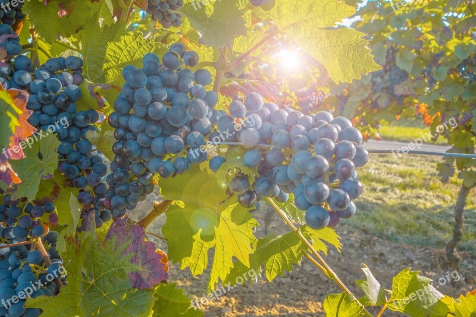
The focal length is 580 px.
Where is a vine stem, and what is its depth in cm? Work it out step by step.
Location: (251, 51)
Edges: (226, 70), (278, 30)
Size in the image = √((278 − 226)² + (70 − 30)²) = 66 px
Physical size ≈ 6.5 cm
Distance = focal length × physical size ÷ size in the image = 580 × 6.5 ÷ 66 = 57.1 cm
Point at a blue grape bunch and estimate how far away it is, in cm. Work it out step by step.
Location: (159, 124)
Edges: (119, 216), (190, 50)
Size in the image = √((190 − 119)² + (216 − 50)²) = 181 px
Physical size ≈ 16.4 cm
Distance = focal length × physical size ÷ size in the image = 580 × 16.4 ÷ 181 = 52.6 cm
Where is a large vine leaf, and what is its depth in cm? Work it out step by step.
Location: (96, 283)
Edges: (28, 299), (152, 289)
Size in the image = √((152 − 28)² + (299 − 289)²) = 124 px
Physical size ≈ 12.2 cm
Distance = focal length × physical size ÷ size in the image = 580 × 12.2 ÷ 124 = 57.1 cm
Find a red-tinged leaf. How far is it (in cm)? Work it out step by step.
Location: (140, 254)
Edges: (118, 220), (157, 284)
Size in the image = √((157 − 118)² + (284 − 220)²) = 75 px
Physical size ≈ 7.4 cm
Distance = focal length × physical size ÷ size in the image = 580 × 7.4 ÷ 75 = 57.2 cm
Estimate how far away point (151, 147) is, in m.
0.521
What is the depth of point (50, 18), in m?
0.639
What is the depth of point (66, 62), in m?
0.588
